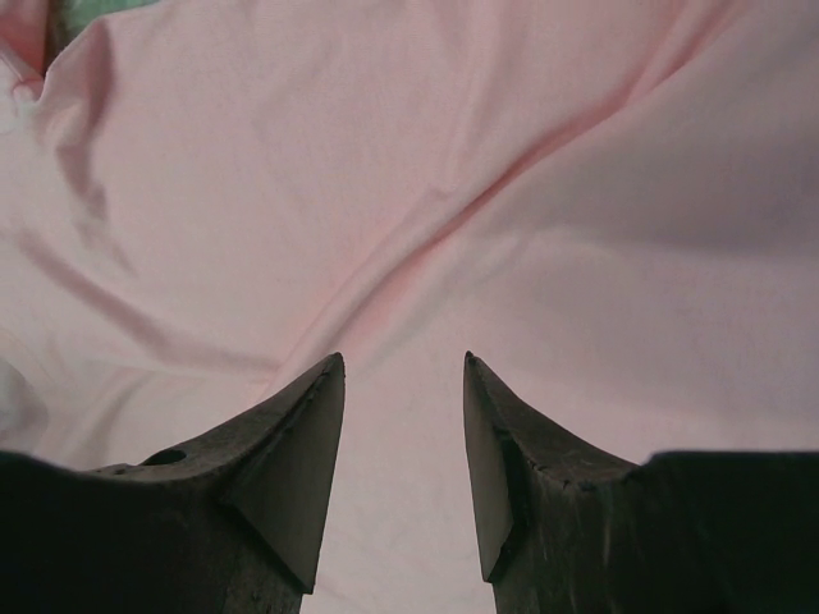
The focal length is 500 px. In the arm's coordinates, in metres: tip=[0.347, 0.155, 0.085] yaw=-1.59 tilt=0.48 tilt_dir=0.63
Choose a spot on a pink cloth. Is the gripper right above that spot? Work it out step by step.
Pink cloth: pixel (564, 191)
Going straight down, the gripper lands at: (460, 270)
Error right in the image ≈ 0.037 m
Error up in the image ≈ 0.037 m
Image right, in the arm's axes = (cos(yaw), sin(yaw)) = (cos(-1.59), sin(-1.59)) = (-0.019, -1.000)
Image up, in the arm's axes = (-sin(yaw), cos(yaw)) = (1.000, -0.019)
Move = error right × image right + error up × image up = 0.037 × (-0.019, -1.000) + 0.037 × (1.000, -0.019) = (0.036, -0.038) m
Target = tip + move = (0.347, 0.155) + (0.036, -0.038) = (0.383, 0.117) m
Length of the move = √(0.036² + (-0.038)²) = 0.052 m
Lined up (within 0.02 m)? 0.052 ≥ 0.02, so no
